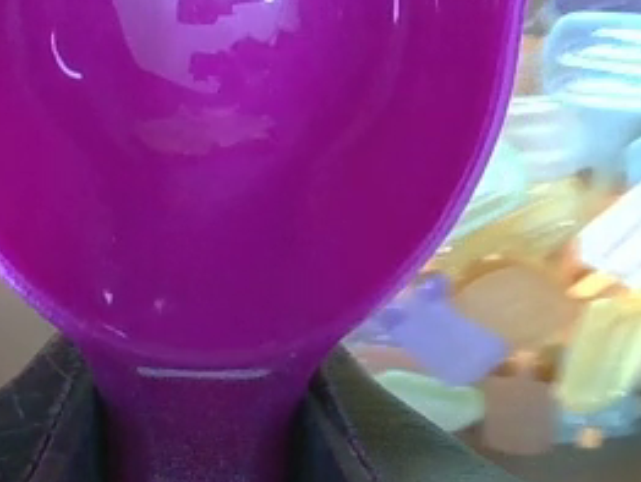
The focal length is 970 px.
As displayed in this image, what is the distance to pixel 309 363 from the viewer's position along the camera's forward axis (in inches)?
4.07

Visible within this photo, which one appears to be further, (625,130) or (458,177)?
(625,130)

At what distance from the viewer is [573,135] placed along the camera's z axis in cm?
14.9

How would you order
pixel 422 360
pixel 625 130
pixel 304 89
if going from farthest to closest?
pixel 422 360 → pixel 625 130 → pixel 304 89

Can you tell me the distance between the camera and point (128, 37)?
10.6 centimetres

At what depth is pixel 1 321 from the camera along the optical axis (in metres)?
0.163

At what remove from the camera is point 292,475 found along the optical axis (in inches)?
4.27

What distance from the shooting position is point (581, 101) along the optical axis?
0.145m

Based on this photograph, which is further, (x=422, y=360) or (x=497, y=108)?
(x=422, y=360)

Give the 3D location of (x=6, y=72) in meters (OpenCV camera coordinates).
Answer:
(-0.033, -0.018, 0.097)

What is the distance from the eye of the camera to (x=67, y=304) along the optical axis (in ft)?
0.316

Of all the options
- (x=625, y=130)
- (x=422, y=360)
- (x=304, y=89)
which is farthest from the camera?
(x=422, y=360)

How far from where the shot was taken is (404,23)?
0.102 m

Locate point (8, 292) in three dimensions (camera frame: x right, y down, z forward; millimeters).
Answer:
(-56, 9, 167)

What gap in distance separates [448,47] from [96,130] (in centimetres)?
3.8

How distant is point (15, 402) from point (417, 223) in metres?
0.046

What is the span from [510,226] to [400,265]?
2.60 inches

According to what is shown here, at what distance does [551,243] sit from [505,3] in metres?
0.077

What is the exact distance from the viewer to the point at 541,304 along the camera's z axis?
0.565 feet

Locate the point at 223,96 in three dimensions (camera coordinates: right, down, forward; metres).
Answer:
(-0.011, -0.016, 0.108)

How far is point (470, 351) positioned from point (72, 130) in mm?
102

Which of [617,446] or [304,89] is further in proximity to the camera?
[617,446]
